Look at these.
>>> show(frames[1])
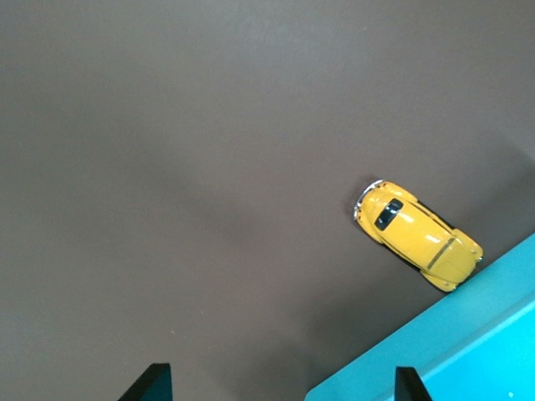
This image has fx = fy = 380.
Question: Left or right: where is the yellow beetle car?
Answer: right

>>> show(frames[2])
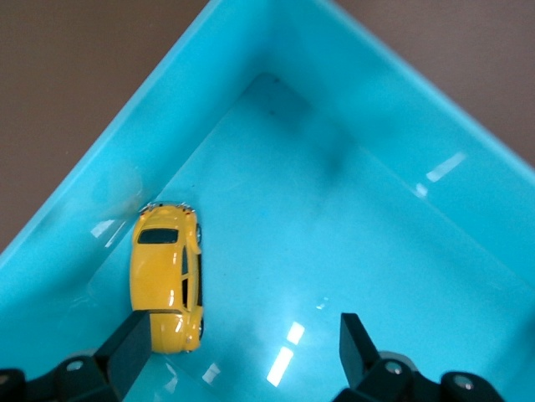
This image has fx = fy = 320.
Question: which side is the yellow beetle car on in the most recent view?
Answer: left

